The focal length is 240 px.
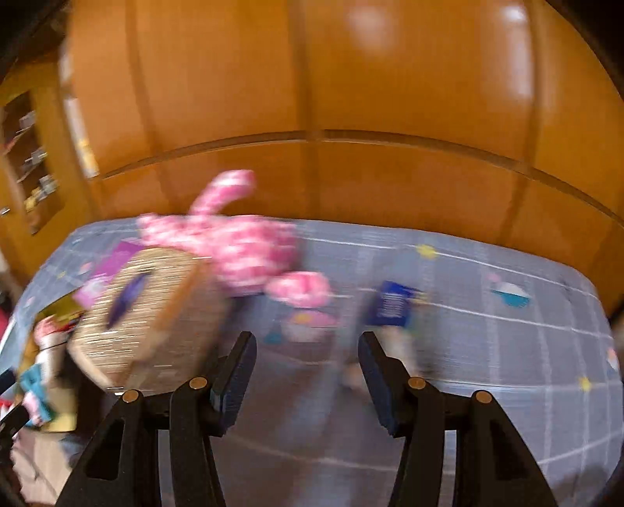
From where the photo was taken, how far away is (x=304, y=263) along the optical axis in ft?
1.19

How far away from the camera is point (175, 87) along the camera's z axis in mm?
318

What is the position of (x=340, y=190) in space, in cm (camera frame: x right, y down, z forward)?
(6.1, -15.0, 42.1)

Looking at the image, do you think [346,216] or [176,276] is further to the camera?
[346,216]

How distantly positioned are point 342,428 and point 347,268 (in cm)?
22.0

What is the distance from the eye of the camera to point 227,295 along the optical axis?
0.28m

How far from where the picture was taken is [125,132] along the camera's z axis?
16.01 inches

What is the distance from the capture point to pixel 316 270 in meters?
0.35

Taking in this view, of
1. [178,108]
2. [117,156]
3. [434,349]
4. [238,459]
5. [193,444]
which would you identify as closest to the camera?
[193,444]

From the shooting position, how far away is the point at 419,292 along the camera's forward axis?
304 mm

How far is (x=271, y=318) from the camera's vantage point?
0.976 feet

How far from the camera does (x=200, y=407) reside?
6.6cm

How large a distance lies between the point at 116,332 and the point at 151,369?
0.05 meters

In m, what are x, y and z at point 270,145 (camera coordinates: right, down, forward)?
(-0.066, -0.229, 0.386)

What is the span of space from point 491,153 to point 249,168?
1.475 feet

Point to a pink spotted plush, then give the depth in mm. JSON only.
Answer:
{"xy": [234, 242], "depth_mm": 242}

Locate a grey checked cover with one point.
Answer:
(507, 351)

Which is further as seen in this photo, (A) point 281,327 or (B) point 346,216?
(B) point 346,216
